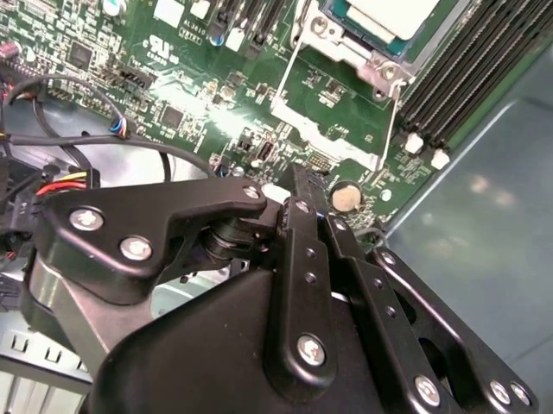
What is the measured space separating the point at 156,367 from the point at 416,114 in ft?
0.65

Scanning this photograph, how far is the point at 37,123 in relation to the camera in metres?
0.20

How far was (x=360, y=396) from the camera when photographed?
6.7cm

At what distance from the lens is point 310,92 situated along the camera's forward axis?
19.9 centimetres

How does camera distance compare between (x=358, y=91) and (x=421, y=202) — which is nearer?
(x=358, y=91)

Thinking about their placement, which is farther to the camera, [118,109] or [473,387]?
[118,109]

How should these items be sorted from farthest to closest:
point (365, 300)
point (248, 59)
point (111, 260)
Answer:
point (248, 59)
point (365, 300)
point (111, 260)

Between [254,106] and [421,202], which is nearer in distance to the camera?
[254,106]

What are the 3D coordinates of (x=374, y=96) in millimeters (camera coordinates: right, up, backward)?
(58, 64, -199)

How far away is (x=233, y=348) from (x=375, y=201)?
0.19 m

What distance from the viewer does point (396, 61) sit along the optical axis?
18.4cm

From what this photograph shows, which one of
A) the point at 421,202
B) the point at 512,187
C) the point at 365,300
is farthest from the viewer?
the point at 421,202

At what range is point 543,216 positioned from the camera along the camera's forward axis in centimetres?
14.7

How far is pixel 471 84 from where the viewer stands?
192 millimetres

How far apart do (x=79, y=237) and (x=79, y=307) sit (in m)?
0.01

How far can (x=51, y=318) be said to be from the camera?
72 millimetres

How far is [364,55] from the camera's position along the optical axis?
0.18 meters

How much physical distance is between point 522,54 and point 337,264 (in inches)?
6.79

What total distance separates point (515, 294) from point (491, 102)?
11.6 centimetres

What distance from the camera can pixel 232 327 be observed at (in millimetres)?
68

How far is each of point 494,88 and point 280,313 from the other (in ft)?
0.64

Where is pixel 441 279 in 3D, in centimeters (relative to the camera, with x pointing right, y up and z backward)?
(9.0, -4.0, -18.2)

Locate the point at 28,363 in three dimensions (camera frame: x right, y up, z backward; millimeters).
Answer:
(-150, -97, -206)
